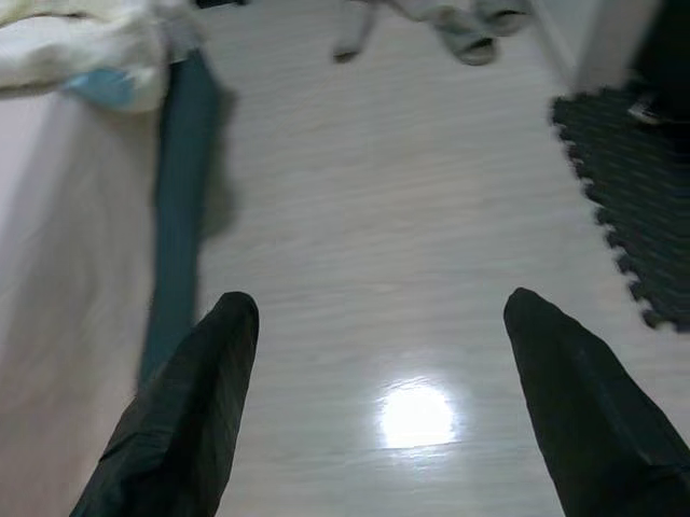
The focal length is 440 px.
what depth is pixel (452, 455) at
0.761 m
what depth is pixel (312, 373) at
0.879 m
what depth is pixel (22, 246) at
0.560 m
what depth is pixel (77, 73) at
0.665 m
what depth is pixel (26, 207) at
0.584 m
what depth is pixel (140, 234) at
0.756 m
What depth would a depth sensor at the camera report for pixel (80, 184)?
0.645 m
